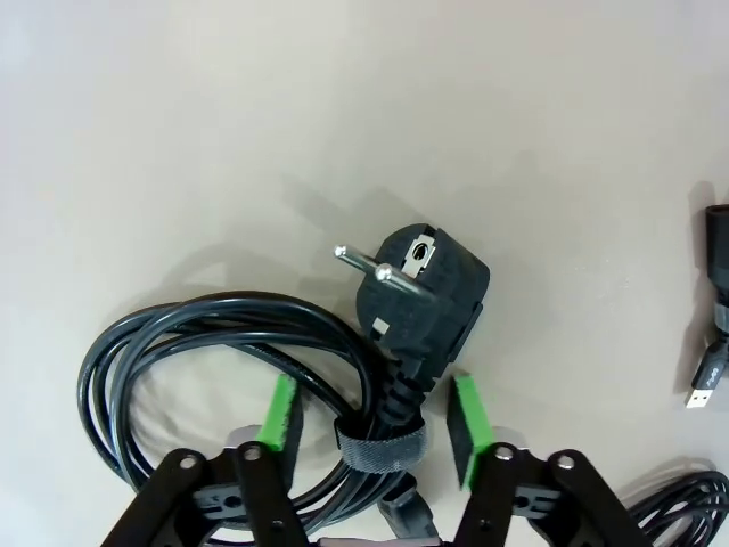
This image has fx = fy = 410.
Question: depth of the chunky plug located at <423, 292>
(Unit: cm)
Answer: 11.2

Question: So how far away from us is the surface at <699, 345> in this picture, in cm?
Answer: 14.0

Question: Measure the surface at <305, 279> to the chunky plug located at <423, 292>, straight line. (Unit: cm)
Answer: 4.5

